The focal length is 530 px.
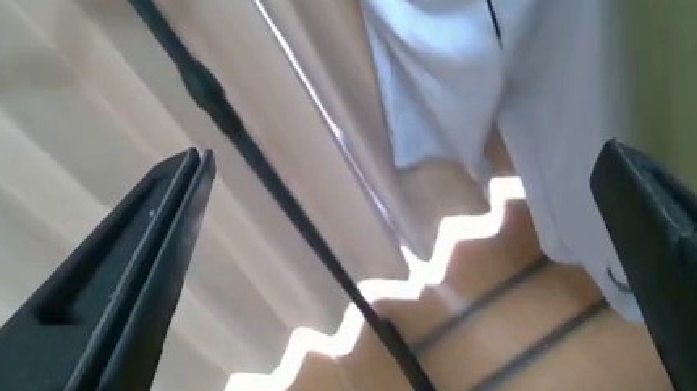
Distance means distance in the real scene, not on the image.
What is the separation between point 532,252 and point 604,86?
649mm

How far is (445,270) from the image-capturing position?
115.1 centimetres

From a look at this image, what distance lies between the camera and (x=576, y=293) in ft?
3.298

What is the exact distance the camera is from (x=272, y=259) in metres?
0.977

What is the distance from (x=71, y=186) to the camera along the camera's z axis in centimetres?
76.0

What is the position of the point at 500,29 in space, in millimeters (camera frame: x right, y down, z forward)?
(169, -185, 575)

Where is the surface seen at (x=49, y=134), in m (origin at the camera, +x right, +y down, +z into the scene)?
(-0.401, -0.082, 0.710)

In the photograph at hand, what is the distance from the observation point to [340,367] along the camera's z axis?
1.095 meters

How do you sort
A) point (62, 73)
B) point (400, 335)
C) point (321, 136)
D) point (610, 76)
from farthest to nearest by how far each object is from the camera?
point (400, 335)
point (321, 136)
point (62, 73)
point (610, 76)

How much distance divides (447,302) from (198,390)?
545 mm

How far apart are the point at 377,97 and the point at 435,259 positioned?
1.418ft

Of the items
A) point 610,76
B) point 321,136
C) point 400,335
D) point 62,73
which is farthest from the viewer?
point 400,335

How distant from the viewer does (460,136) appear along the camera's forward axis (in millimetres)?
799

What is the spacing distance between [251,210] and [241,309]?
234 mm

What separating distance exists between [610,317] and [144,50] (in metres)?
0.899

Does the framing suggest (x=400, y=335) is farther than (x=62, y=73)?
Yes

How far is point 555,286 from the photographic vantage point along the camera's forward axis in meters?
1.030

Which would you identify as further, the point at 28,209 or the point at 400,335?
the point at 400,335

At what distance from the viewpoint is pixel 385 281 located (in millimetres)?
1128

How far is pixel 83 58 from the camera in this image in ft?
2.206

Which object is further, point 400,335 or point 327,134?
point 400,335

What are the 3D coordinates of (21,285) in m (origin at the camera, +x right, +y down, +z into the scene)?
(-0.498, 0.136, 0.813)

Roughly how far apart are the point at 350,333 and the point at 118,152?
2.009 ft
